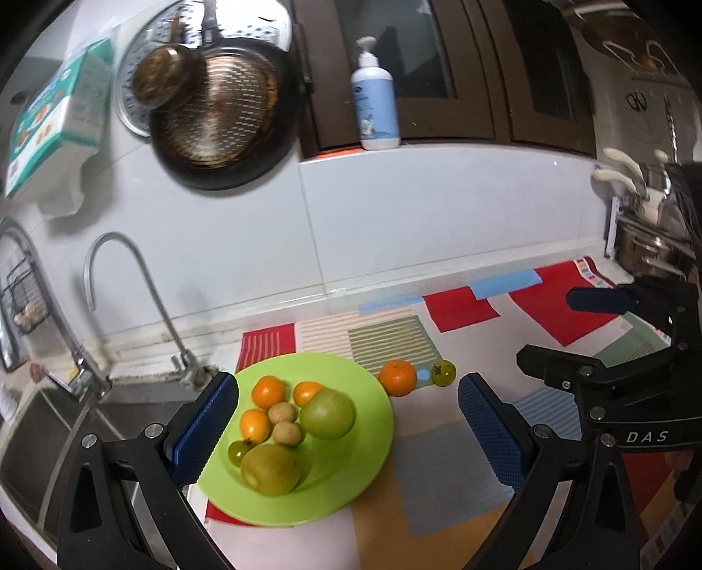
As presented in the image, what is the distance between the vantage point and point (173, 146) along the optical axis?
0.252 meters

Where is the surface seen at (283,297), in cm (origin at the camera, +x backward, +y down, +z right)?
(-42.1, 0.0, -10.3)

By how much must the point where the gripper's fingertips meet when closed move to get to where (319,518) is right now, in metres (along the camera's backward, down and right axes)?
(-0.028, 0.137, -0.022)

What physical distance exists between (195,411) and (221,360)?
34.9 cm

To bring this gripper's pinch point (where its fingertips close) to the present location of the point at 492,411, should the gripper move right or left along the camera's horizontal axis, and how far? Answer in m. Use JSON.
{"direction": "right", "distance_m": 0.050}

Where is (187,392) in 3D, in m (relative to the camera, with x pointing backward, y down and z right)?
(-0.347, 0.147, -0.249)

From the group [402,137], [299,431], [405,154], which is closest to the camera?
[299,431]

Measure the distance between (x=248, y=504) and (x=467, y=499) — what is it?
0.184m

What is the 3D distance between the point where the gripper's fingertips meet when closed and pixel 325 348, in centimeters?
24.8

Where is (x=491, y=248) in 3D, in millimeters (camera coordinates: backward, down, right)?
(-432, -89, 258)

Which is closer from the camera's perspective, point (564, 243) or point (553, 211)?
point (553, 211)

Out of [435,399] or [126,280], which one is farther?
[126,280]

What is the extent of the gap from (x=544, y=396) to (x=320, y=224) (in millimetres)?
367

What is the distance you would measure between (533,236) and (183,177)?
24.01 inches

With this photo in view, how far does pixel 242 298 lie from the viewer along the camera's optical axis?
1.357 ft

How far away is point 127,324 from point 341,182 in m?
0.480

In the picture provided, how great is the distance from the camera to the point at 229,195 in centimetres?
33.6

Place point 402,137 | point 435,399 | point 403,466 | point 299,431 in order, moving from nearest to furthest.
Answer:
point 403,466 → point 299,431 → point 435,399 → point 402,137

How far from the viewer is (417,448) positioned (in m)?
0.217

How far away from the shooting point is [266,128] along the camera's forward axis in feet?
0.878

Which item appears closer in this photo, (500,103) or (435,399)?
(435,399)

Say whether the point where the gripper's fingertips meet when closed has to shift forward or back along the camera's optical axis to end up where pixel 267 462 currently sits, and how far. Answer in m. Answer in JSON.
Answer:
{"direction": "forward", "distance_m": 0.047}

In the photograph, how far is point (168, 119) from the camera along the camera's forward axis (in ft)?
0.754

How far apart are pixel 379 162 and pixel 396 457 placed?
0.361 metres

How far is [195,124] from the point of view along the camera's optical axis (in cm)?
24.3

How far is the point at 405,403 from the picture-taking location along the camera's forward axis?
269 mm

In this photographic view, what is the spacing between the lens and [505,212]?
1.318 ft
